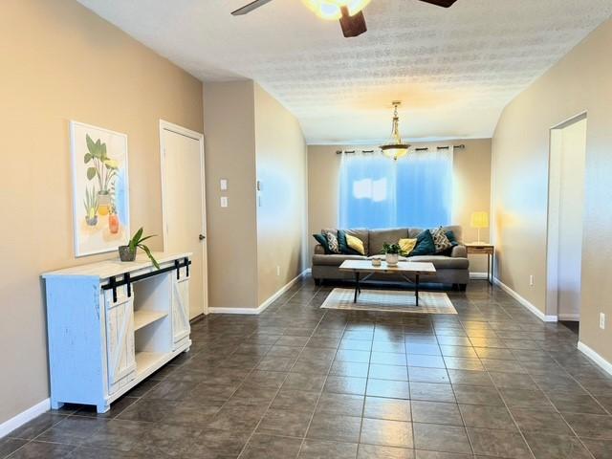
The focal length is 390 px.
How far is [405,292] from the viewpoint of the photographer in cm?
569

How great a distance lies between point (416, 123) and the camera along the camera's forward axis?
6492 mm

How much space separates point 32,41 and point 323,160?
5.32 metres

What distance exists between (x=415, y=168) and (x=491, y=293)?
2483 mm

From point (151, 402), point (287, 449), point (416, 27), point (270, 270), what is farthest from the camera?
point (270, 270)

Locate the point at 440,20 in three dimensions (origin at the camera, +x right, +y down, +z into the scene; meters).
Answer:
(1.01, -1.58, 2.98)

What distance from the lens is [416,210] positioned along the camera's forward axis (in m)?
6.97

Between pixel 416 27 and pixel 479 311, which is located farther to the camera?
pixel 479 311

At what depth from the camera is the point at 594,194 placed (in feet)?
10.3

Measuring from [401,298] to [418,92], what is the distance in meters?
2.66

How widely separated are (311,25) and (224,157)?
75.3 inches

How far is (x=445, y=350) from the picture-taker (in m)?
3.40

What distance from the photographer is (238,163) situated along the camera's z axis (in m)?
4.49

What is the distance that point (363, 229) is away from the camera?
23.2 ft

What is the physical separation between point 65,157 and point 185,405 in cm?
178

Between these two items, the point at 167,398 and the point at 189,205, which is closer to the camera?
the point at 167,398

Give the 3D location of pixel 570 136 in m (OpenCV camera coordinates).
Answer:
(2.65, -0.94, 3.96)

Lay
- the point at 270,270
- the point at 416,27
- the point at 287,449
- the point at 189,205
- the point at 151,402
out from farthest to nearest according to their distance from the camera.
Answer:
the point at 270,270 > the point at 189,205 > the point at 416,27 > the point at 151,402 > the point at 287,449

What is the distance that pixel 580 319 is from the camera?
3395 millimetres

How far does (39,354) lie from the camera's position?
2398mm

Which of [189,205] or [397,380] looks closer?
[397,380]

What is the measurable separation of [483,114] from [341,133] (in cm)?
226

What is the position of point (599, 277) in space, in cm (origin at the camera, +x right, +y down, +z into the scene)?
(228, 38, 307)
